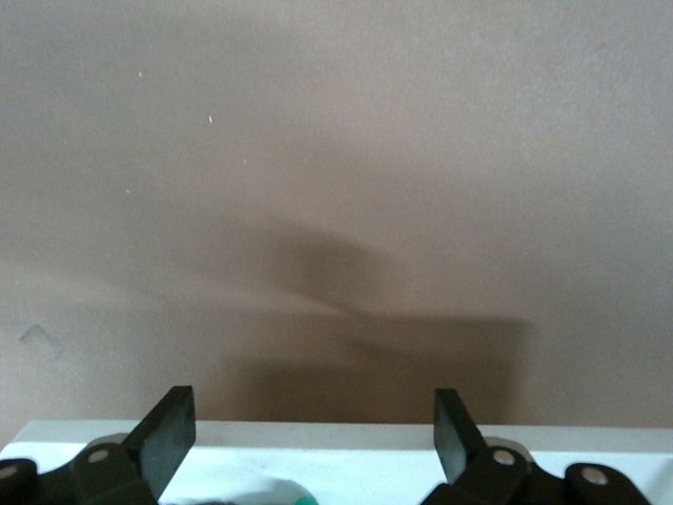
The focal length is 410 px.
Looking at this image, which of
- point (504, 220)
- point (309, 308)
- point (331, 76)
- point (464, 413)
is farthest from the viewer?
point (309, 308)

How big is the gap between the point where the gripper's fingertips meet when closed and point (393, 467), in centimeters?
4.8

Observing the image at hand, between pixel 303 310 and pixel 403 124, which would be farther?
pixel 303 310

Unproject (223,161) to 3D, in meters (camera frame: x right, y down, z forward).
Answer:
(-0.056, -0.046, 0.197)

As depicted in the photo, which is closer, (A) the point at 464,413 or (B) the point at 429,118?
(A) the point at 464,413

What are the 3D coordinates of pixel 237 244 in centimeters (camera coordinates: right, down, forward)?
(-5.4, -0.7, 21.6)

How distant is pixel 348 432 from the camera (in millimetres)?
174

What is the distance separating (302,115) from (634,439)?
196 millimetres

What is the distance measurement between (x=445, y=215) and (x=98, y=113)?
17.3 cm

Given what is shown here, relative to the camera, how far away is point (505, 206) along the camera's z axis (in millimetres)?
198

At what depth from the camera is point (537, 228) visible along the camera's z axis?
20.2 cm

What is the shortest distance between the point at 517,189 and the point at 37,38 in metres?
0.229

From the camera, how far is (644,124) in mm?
178

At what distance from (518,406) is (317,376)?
0.127m

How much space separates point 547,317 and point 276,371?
6.34 inches

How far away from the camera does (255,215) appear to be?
0.208m

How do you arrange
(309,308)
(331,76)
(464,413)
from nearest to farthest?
(464,413) < (331,76) < (309,308)

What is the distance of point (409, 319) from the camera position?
22.9 centimetres

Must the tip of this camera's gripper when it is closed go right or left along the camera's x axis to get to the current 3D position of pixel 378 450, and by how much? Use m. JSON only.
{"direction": "right", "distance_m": 0.026}

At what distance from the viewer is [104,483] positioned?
0.092 m

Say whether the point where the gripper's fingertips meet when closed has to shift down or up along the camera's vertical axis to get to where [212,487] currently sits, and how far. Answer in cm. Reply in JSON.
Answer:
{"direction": "down", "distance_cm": 4.9}

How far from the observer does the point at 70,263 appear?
0.227 meters

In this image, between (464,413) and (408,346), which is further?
(408,346)

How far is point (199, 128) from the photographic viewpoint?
7.53 inches

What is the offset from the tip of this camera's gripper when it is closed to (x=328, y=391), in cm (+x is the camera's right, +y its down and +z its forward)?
(0.3, 2.2, 9.2)

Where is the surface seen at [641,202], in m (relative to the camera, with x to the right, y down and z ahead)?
(0.144, -0.026, 0.193)

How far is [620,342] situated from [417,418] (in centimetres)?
12.6
